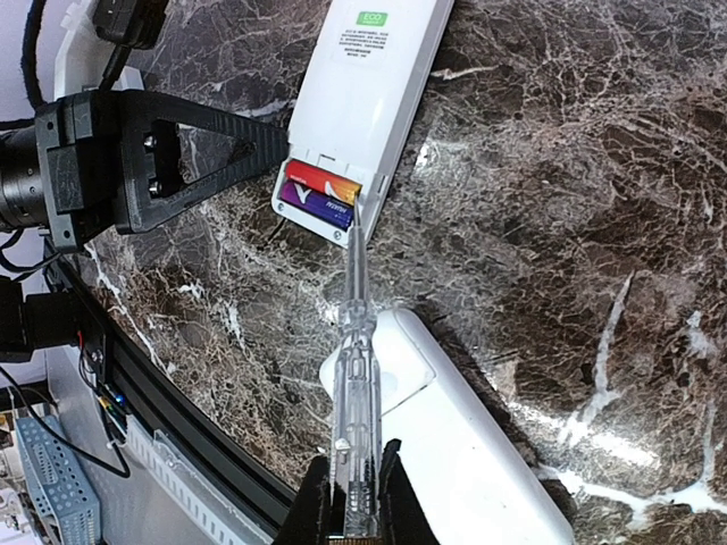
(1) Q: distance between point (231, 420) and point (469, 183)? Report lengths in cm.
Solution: I'd say 20.2cm.
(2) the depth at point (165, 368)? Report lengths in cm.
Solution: 27.5cm from the camera.
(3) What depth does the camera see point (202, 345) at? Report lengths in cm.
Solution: Approximately 24.4cm.
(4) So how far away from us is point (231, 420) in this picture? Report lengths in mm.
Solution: Maybe 234mm.
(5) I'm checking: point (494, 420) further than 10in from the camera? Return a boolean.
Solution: false
